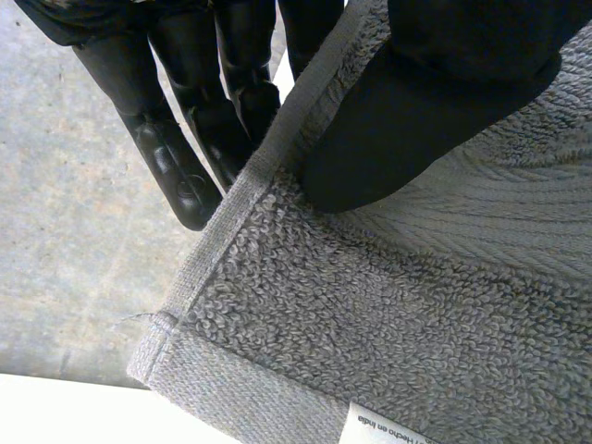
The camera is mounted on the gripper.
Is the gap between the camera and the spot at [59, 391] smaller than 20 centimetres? No.
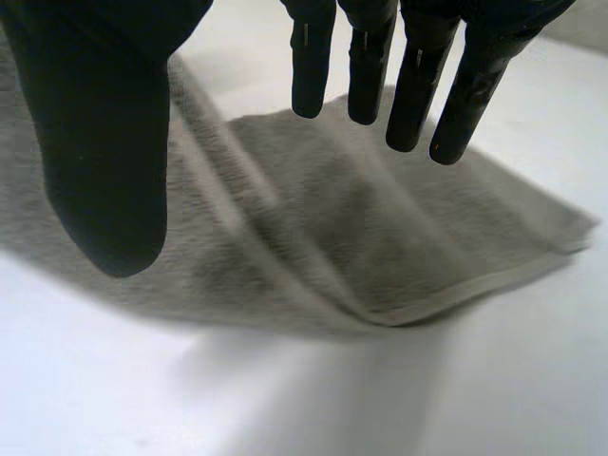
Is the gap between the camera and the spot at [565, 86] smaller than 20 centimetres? No.
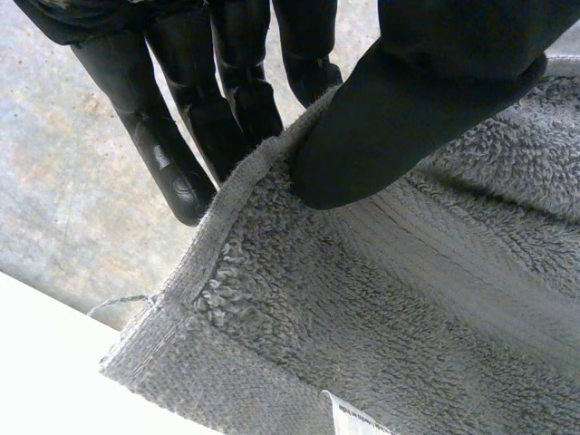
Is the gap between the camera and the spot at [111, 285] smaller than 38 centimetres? No.
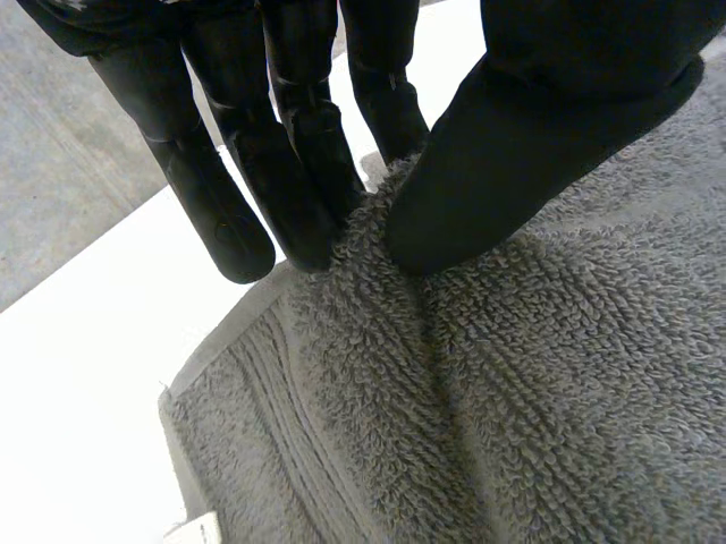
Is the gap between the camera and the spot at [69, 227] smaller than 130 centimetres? Yes.
